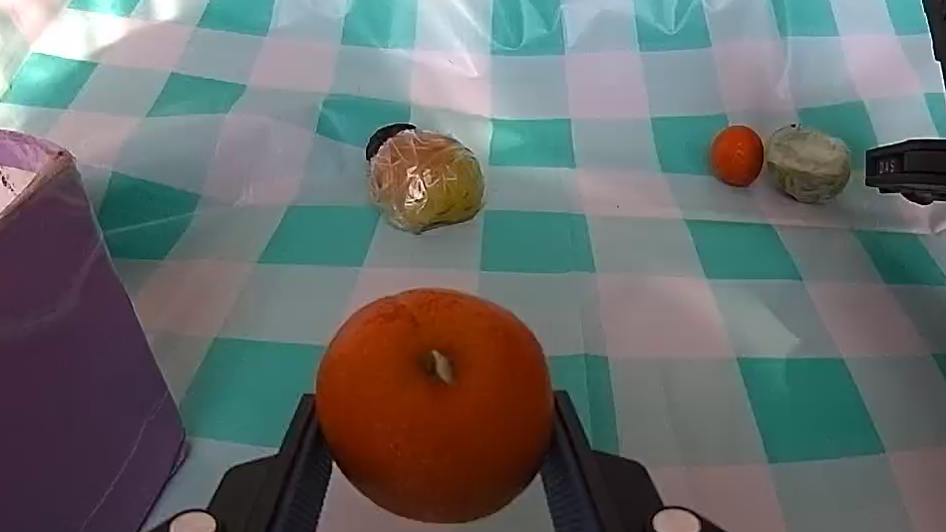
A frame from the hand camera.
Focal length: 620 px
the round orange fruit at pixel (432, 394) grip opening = 4.0 centimetres
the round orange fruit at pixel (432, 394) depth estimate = 9.8 centimetres
